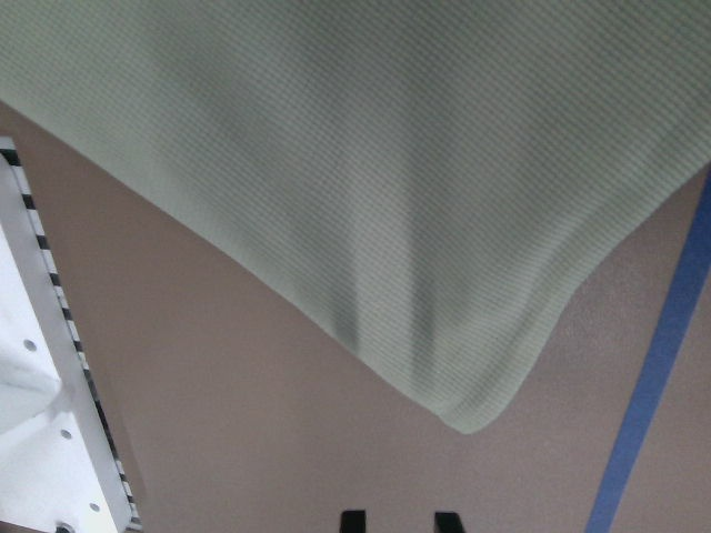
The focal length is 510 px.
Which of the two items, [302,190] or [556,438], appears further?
[556,438]

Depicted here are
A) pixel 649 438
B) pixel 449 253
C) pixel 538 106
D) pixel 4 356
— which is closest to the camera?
pixel 538 106

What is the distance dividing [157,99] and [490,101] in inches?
4.11

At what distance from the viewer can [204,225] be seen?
185 millimetres

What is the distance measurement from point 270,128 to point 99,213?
93 mm

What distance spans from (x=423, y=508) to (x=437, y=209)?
0.520 ft

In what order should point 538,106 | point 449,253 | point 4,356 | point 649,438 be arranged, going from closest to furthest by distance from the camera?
point 538,106
point 449,253
point 649,438
point 4,356

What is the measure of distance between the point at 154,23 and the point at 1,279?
0.141m

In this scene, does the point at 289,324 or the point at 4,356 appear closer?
the point at 289,324

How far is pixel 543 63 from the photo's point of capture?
14.9 cm

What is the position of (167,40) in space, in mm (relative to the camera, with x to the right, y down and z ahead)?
(-58, -69, 157)

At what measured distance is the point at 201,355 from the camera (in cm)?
23.6

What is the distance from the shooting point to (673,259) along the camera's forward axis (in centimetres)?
16.9

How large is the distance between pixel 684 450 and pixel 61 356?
0.913 ft

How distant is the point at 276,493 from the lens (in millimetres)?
271

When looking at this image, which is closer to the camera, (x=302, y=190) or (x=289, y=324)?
(x=302, y=190)

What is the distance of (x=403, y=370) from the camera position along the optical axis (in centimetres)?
19.7

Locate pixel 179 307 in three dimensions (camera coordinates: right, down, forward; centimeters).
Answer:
(-7.8, 1.8, 22.5)

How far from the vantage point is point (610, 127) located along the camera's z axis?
15.2cm

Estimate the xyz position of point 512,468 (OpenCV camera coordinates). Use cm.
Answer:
(6.8, 8.9, 22.6)

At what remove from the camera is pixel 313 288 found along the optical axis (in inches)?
7.41

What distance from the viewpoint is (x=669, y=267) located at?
0.170 metres

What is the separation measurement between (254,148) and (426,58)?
6.1 centimetres
